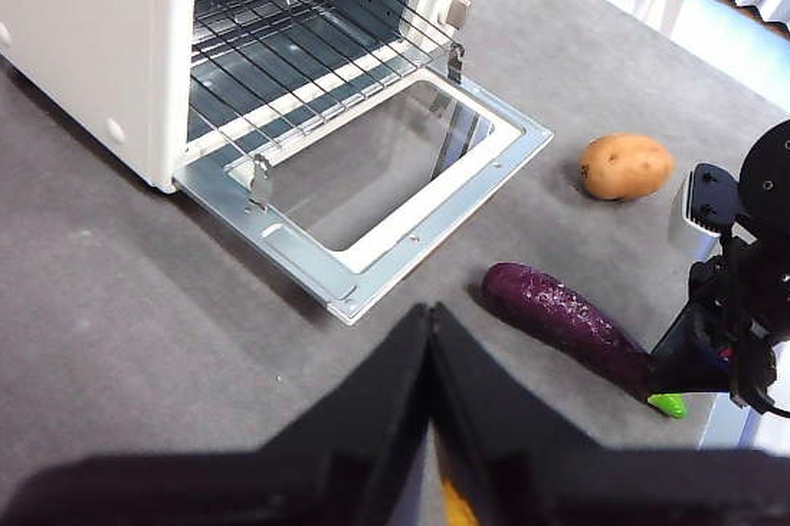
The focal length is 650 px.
Question: Picture the camera frozen in place: which way must the potato move to reach the horizontal centre of the image?
Answer: Left.

Question: Is the 3 inches finger gap too small to fit the dark purple eggplant?
Answer: No.

Question: Imagine sliding the dark purple eggplant @ (524, 296) to where the potato @ (623, 164) is: how far left/right, up/down and forward/back does it go, by the camera's axes? Answer in inches.
Answer: 4.2 inches to the right, 4.0 inches up and 4.6 inches forward.

Question: Does the potato have a width below 3 inches?
Answer: Yes.

